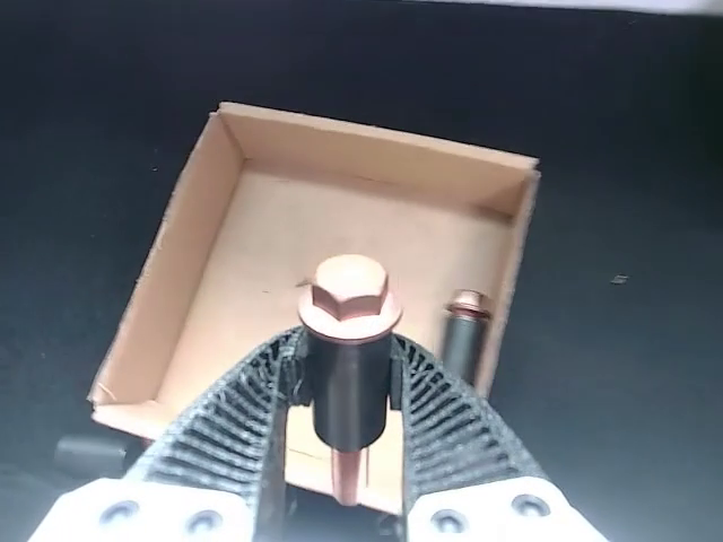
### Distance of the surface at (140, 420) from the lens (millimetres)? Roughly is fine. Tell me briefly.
From the lens, the surface at (140, 420) is about 219mm away.

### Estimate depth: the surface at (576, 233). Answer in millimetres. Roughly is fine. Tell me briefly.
The depth of the surface at (576, 233) is 258mm.

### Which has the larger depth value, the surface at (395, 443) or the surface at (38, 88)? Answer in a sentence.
In terms of distance to the camera, between the surface at (395, 443) and the surface at (38, 88) the larger belongs to the surface at (38, 88).

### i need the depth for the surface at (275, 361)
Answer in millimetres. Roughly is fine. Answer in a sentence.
The photo places the surface at (275, 361) at a depth of 112mm.

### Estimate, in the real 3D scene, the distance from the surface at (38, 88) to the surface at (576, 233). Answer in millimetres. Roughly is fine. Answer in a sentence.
Between the surface at (38, 88) and the surface at (576, 233), the distance is 348mm.

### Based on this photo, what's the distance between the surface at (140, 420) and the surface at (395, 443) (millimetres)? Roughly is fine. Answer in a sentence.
The surface at (140, 420) and the surface at (395, 443) sit about 113mm from each other.

